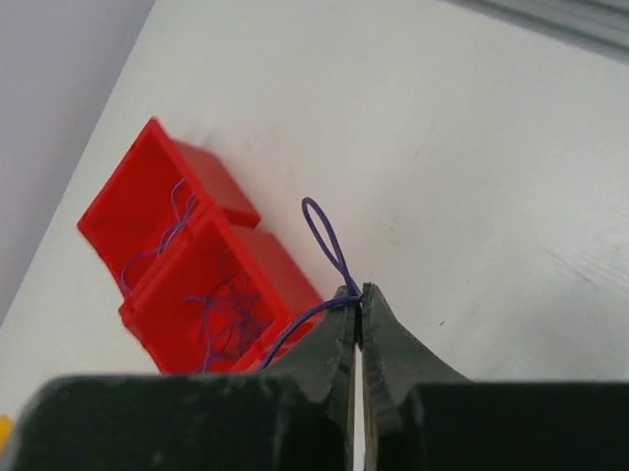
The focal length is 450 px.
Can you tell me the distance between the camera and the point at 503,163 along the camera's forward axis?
1.060 ft

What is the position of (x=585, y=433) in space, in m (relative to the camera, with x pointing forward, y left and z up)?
(0.028, -0.018, -0.013)

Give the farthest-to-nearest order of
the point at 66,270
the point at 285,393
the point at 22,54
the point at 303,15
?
the point at 66,270
the point at 22,54
the point at 303,15
the point at 285,393

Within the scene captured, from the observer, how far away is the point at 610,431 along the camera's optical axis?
0.092 feet

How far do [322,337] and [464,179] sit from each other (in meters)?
0.275

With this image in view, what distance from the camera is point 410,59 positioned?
37.9 centimetres

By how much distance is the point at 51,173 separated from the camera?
0.645 m

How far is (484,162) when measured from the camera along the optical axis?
0.331 m

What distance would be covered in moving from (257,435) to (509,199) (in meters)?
0.325

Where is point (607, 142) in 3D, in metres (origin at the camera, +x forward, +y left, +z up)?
(0.285, -0.201, 0.064)

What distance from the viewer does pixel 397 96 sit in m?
0.381

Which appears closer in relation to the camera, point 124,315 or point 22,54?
point 124,315

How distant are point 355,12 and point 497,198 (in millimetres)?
227

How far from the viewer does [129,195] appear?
46.3 cm

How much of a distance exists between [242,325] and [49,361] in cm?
33.2

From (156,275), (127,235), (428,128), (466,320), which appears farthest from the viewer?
(127,235)

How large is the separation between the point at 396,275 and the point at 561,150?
6.09 inches

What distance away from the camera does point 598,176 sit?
0.286 metres

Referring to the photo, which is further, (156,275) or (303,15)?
(303,15)

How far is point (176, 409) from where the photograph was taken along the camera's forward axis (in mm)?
32

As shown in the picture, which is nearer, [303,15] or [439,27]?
[439,27]

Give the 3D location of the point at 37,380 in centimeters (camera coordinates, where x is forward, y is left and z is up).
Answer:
(61.6, 35.6, -18.9)

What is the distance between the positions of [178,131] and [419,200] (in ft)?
1.021
